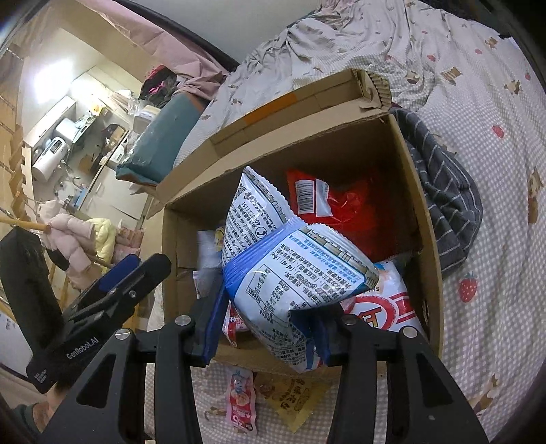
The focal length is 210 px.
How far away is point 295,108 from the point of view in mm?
289

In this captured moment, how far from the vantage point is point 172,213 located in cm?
26.6

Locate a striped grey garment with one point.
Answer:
[447,205]

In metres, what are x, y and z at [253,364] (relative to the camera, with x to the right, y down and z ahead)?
(-0.010, 0.118, 0.153)

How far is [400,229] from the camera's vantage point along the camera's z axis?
17.6 cm

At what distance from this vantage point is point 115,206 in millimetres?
2037

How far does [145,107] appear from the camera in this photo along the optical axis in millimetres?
626

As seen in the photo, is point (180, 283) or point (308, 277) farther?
point (180, 283)

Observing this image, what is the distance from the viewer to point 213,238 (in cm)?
27.2

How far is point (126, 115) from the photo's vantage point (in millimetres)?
2177

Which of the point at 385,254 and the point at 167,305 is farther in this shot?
the point at 167,305

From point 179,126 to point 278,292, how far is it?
2.347 ft

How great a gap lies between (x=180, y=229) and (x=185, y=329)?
0.726ft

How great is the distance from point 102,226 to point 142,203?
776 millimetres

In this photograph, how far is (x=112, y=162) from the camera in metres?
2.044

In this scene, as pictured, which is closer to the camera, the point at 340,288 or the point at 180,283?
the point at 340,288

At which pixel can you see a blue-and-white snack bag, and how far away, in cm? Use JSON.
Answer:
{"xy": [290, 269], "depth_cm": 8.4}

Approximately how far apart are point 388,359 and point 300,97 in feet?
1.085

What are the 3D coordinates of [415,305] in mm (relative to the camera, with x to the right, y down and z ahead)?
(125, 65, 132)
